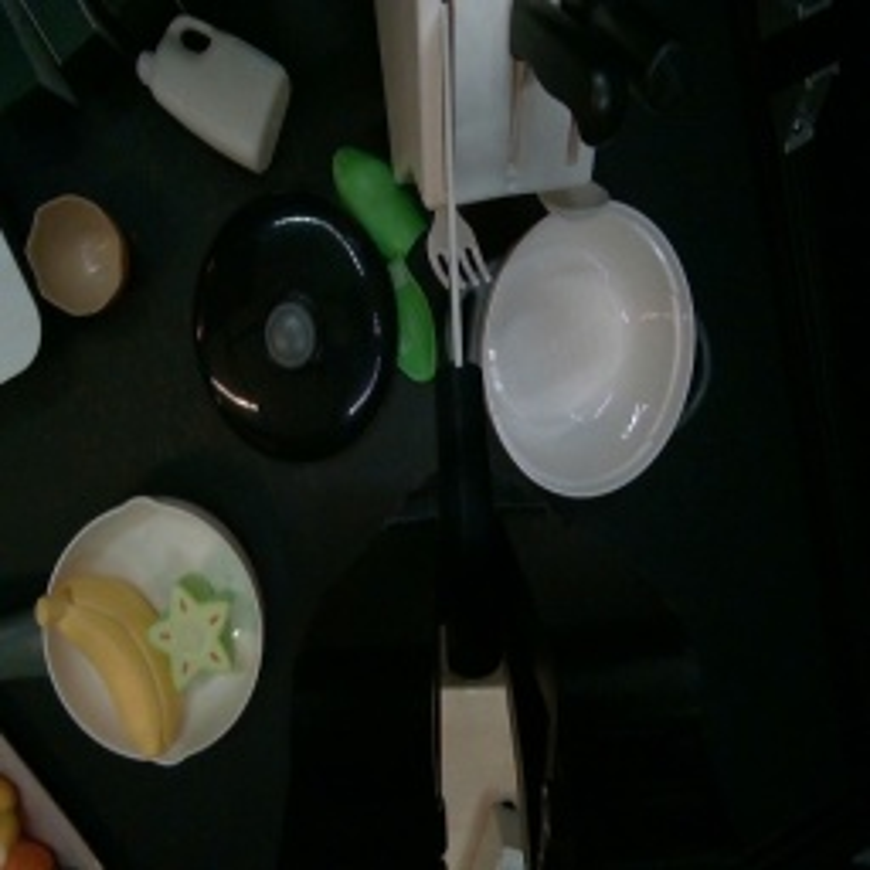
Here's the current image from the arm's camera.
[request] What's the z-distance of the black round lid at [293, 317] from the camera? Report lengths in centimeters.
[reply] The camera is 27.2 cm from the black round lid at [293, 317].
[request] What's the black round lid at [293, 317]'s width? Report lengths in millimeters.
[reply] Something like 109 mm.
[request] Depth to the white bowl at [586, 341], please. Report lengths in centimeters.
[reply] The depth is 32.2 cm.
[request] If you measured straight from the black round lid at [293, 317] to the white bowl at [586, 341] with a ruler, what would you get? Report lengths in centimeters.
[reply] They're about 17.0 cm apart.
